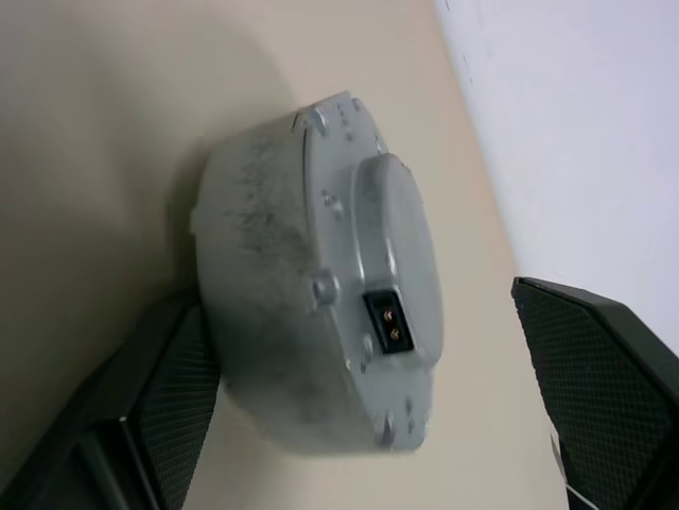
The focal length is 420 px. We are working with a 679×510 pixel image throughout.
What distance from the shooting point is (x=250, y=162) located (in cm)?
8.3

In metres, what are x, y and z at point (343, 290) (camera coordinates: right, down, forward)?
(0.001, 0.006, 0.075)

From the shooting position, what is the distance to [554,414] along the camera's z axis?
0.08 m

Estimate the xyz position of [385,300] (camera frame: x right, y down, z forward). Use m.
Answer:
(0.009, 0.008, 0.081)

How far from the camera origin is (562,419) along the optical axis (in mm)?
81

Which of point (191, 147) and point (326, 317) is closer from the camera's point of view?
point (326, 317)

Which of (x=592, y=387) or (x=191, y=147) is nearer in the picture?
(x=592, y=387)

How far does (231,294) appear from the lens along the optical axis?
7.9cm

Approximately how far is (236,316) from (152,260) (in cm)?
2.4

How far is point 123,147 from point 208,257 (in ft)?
0.10

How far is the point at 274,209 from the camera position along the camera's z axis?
0.264ft

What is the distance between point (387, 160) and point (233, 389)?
5.7cm

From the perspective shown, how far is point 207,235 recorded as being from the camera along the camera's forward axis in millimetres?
81

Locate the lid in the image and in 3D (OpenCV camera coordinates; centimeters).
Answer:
(388,275), at (0.9, 0.3, 8.0)

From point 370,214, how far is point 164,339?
0.04 meters

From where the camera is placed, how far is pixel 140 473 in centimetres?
6.1

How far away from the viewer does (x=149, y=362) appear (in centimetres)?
6.4
